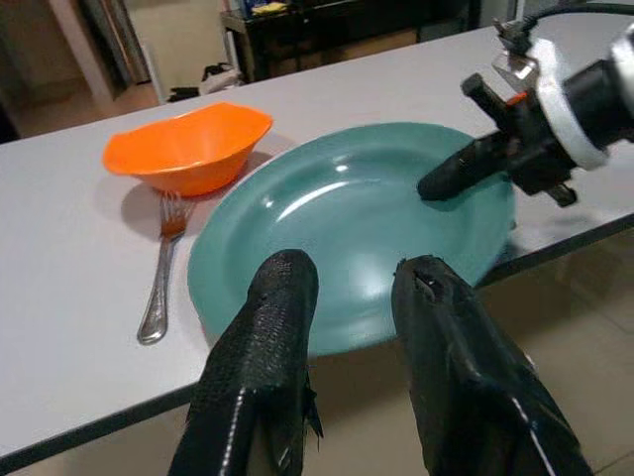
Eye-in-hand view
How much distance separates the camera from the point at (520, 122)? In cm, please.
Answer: The depth is 24.9 centimeters.
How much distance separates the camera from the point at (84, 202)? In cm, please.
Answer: The depth is 47.4 centimeters.
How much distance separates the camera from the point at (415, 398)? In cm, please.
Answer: The depth is 8.0 centimeters.
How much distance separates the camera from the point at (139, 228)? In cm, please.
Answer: The depth is 40.8 centimeters.
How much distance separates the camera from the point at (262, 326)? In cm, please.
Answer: The depth is 6.6 centimeters.
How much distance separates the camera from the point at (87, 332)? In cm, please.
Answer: The depth is 30.4 centimeters.
